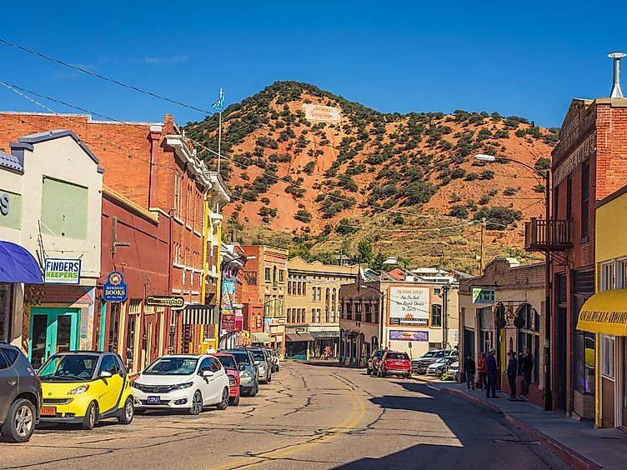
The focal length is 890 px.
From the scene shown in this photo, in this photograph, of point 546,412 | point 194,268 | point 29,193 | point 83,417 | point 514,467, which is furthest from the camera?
point 194,268

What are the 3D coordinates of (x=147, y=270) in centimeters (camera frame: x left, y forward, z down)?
(694, 3730, 149)

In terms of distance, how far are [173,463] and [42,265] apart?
1220 cm

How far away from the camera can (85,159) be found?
1081 inches

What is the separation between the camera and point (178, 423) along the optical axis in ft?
71.4

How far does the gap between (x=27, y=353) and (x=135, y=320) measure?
9.62m

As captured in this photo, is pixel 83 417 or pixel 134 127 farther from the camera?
pixel 134 127

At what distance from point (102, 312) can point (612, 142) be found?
17036 millimetres

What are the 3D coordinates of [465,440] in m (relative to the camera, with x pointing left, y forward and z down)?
(-3.45, 20.04, 4.66)

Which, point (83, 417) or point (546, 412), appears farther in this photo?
point (546, 412)

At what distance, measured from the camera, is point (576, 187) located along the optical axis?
26661 mm

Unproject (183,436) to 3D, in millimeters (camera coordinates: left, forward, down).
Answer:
(2720, 18638, 4225)

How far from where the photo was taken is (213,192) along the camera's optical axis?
190 ft

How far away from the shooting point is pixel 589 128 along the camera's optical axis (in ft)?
80.9

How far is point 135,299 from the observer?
35364 mm

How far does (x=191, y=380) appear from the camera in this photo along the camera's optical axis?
24446mm

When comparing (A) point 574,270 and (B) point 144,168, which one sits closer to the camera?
(A) point 574,270

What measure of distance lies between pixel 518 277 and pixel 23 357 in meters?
24.3

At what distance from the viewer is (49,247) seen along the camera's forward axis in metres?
25.3

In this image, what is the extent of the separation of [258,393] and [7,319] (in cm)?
1536

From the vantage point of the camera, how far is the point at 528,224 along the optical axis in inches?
1122

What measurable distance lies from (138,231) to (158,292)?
592cm

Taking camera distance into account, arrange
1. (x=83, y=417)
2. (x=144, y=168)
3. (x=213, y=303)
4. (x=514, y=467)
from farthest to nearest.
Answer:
1. (x=213, y=303)
2. (x=144, y=168)
3. (x=83, y=417)
4. (x=514, y=467)
